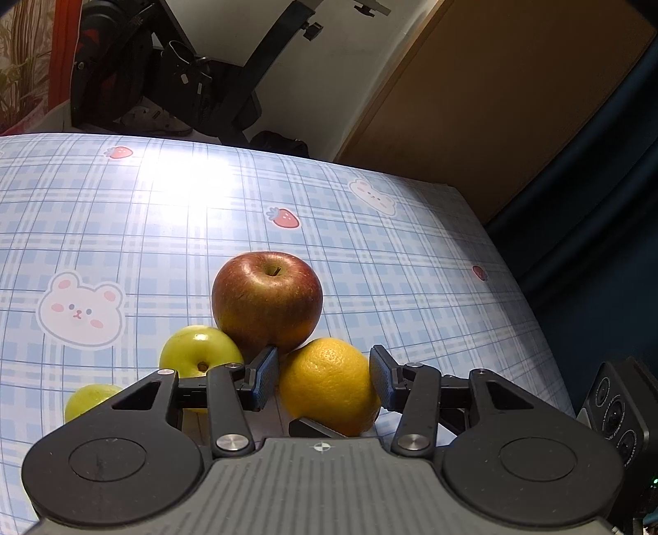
- Please say whether the red apple is narrow enough for gripper fingers that open to 100 mm.
Options: No | Yes
- Yes
- Looking through the camera, how would the red apple at pixel (266,299) have to move, left/right, up/down and forward/back, to end up at the lemon at pixel (325,385)?
Options: left 31 mm, down 41 mm, back 14 mm | right 31 mm, down 41 mm, back 14 mm | right 31 mm, up 41 mm, back 14 mm | left 31 mm, up 41 mm, back 14 mm
- right 31 mm, down 41 mm, back 14 mm
